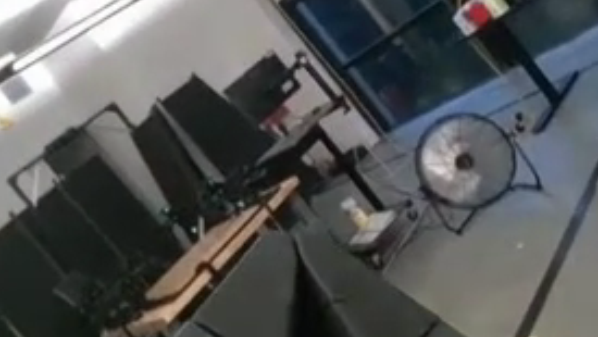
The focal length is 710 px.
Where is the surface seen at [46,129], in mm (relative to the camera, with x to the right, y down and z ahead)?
(-1617, -251, 4348)

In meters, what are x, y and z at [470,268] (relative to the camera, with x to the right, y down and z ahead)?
(0.858, 0.504, 3.690)

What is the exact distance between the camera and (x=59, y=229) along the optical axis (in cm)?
421.4

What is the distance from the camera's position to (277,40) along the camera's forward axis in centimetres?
528.2

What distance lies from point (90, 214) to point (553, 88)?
3193mm

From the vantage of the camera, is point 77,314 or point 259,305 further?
point 77,314

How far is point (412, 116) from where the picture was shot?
5337mm

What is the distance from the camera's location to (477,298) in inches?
133.35

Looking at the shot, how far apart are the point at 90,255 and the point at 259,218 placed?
3.838 ft

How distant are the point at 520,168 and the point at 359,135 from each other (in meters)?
1.337

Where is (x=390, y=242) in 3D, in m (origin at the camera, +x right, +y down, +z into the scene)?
(0.552, 0.455, 4.478)

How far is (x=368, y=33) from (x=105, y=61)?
193.0 centimetres

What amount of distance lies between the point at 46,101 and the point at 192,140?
1026 millimetres

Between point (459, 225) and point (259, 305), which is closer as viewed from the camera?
point (259, 305)

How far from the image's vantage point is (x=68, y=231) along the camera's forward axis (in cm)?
422.8

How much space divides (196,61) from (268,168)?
109.1 cm

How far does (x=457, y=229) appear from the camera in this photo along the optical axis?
4214mm

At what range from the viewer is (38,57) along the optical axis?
168.08 inches

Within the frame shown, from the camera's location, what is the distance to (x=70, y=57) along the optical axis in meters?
4.510

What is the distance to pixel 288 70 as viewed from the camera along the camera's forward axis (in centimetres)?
457.1
